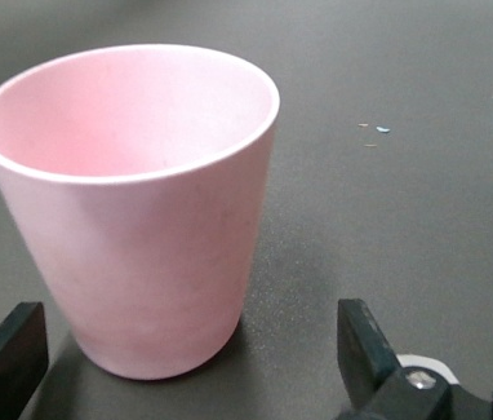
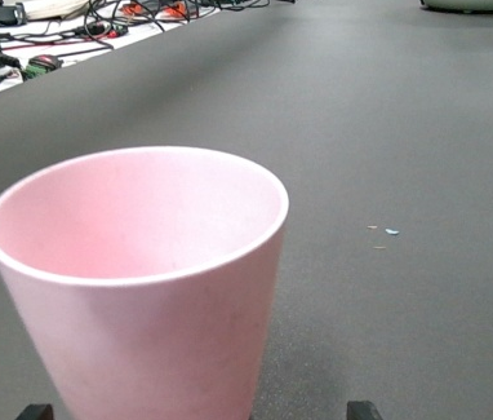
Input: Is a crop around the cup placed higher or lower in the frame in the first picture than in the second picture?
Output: higher
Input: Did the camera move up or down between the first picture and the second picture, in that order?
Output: up
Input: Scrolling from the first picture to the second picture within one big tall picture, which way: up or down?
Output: up
